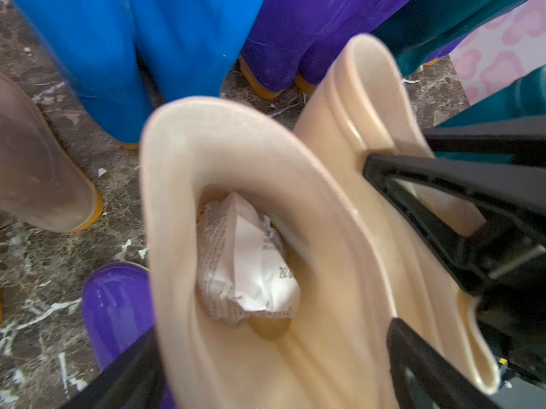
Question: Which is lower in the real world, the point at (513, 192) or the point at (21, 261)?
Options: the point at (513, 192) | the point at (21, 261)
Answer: the point at (21, 261)

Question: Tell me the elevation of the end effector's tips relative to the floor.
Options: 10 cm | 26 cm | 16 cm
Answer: 26 cm

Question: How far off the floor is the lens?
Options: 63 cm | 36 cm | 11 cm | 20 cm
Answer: 36 cm

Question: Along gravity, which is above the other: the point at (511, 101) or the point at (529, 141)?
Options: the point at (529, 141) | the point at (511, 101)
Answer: the point at (529, 141)

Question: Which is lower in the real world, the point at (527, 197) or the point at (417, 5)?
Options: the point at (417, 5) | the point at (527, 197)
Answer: the point at (417, 5)

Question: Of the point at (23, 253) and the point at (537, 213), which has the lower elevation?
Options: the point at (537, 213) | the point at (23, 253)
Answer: the point at (23, 253)

